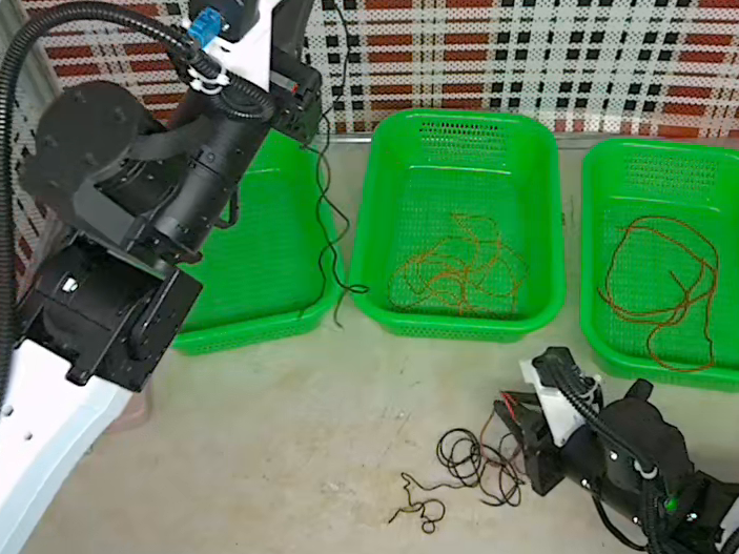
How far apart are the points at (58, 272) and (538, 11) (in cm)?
83.2
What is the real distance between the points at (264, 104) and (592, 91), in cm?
85.3
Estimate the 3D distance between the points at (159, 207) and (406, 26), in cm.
76.6
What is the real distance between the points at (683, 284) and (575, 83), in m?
0.363
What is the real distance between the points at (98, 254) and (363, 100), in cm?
82.3
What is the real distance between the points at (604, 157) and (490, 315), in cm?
28.8
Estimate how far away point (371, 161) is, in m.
1.082
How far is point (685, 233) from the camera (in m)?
1.112
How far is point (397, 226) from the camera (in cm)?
111.9
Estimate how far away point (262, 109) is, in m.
0.480
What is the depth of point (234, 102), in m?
0.469
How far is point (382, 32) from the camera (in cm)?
113.2
